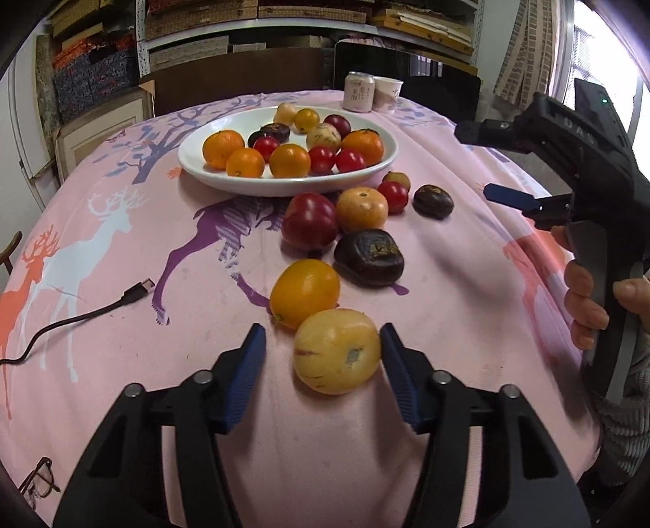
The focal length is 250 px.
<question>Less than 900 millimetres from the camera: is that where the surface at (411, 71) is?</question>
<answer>No.</answer>
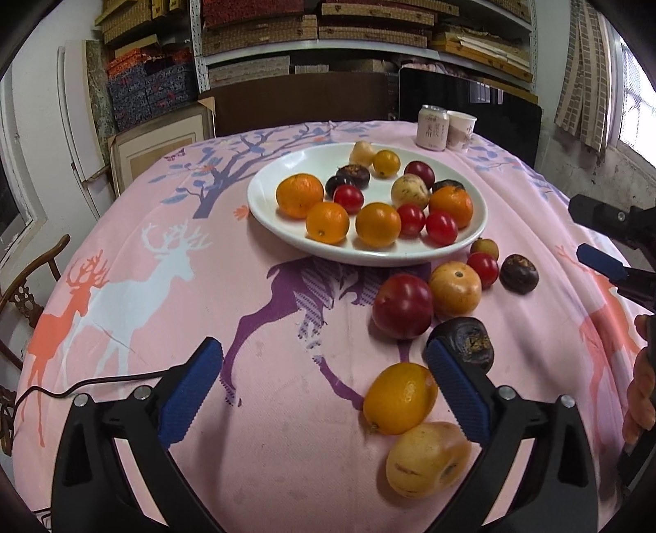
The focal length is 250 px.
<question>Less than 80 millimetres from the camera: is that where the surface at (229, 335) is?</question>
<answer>No.</answer>
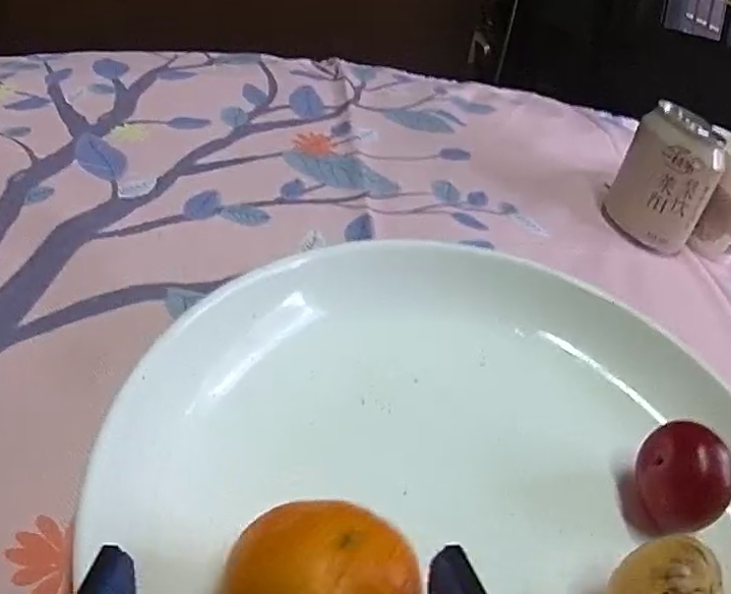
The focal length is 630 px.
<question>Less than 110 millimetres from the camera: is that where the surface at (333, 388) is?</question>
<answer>No.</answer>
